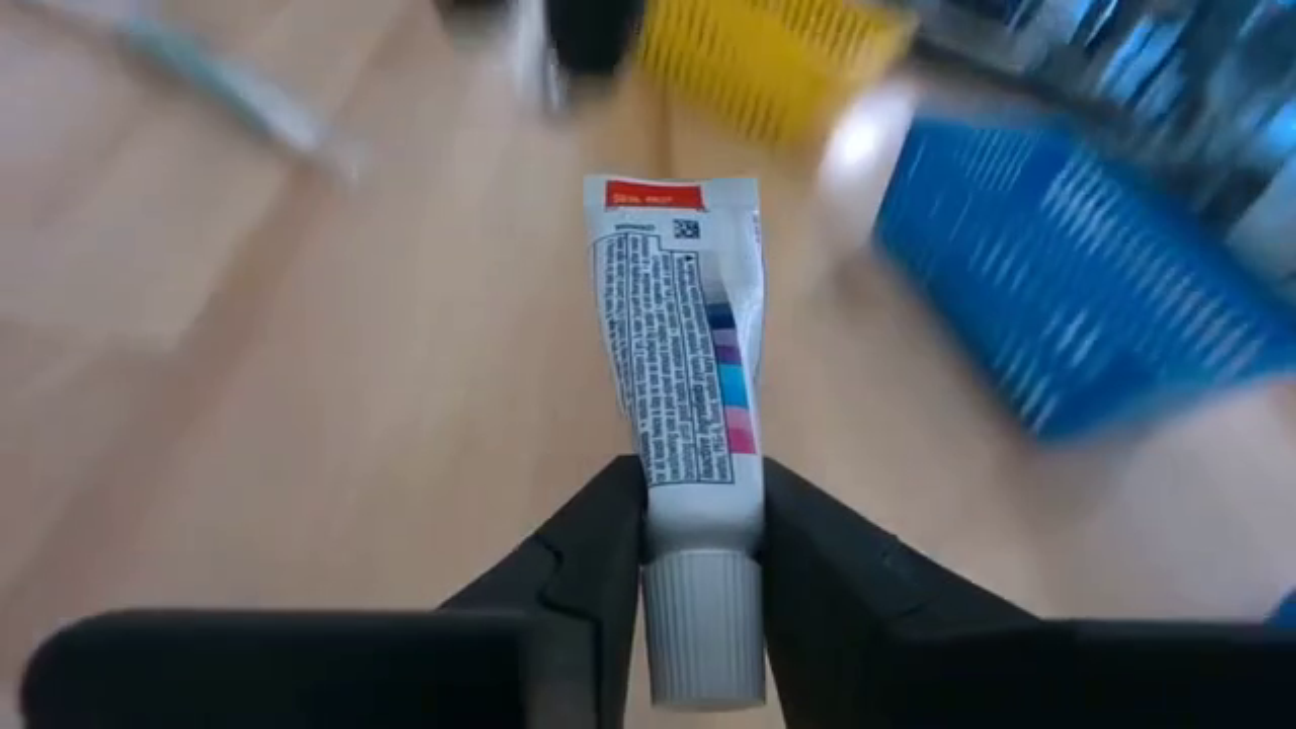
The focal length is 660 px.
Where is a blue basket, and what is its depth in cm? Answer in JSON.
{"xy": [1108, 314], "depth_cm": 21.1}
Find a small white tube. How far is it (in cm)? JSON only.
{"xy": [673, 229], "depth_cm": 12.5}
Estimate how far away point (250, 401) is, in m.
0.156
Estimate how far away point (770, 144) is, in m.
0.324
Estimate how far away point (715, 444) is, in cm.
9.4
